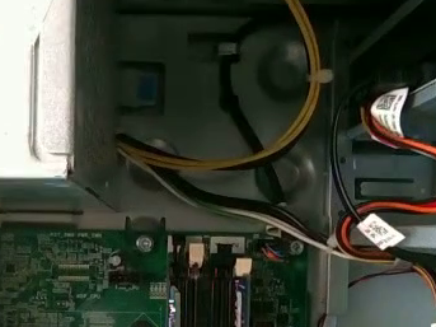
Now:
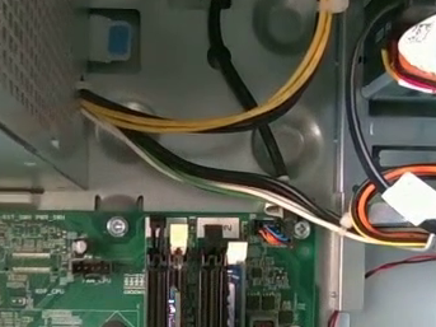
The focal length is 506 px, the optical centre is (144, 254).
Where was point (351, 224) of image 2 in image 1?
[336, 244]
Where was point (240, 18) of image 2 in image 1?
[247, 70]
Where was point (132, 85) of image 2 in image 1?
[157, 126]
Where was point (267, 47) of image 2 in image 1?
[269, 95]
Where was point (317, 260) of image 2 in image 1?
[309, 272]
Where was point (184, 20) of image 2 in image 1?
[201, 72]
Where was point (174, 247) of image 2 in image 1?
[192, 262]
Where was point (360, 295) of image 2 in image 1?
[344, 301]
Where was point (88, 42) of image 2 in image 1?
[121, 90]
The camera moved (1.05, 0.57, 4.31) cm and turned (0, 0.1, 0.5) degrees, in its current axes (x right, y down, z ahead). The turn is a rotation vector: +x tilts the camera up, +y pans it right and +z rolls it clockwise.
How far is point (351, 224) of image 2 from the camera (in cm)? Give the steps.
Match in image 1: (336, 244)
Lens distortion: small
Without the rotation = (336, 244) rotated by (0, -0.1, -0.5) degrees = (335, 242)
Shift in y = 242 − 224 = 18 px
Pixels from centre = 242 − 254 = -12 px
Depth = (focal length × move down − pixels from centre × move ahead) ÷ shift = (506 × 0.57 − (-12) × 4.31) ÷ 18 = (288.42 − (-51.72)) ÷ 18 = 340.14 ÷ 18 = 18.9 cm
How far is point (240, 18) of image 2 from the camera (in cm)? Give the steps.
Match in image 1: (247, 70)
Lens distortion: small
Without the rotation = (247, 70) rotated by (0, -0.1, -0.5) degrees = (244, 69)
Shift in y = 69 − 18 = 51 px
Pixels from centre = 69 − 254 = -185 px
Depth = (focal length × move down − pixels from centre × move ahead) ÷ shift = (506 × 0.57 − (-185) × 4.31) ÷ 51 = (288.42 − (-797.35)) ÷ 51 = 1085.77 ÷ 51 = 21.3 cm
